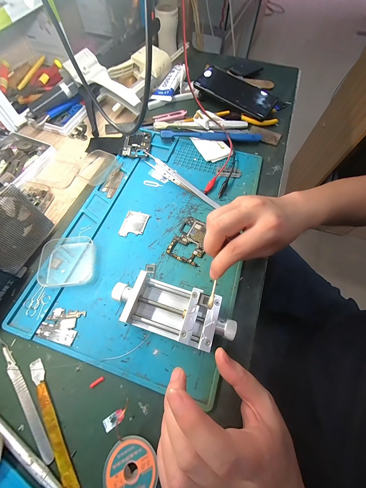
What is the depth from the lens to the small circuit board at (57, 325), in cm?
22.1
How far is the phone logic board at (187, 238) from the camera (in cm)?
27.3
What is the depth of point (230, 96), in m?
0.397
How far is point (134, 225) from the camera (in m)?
0.280
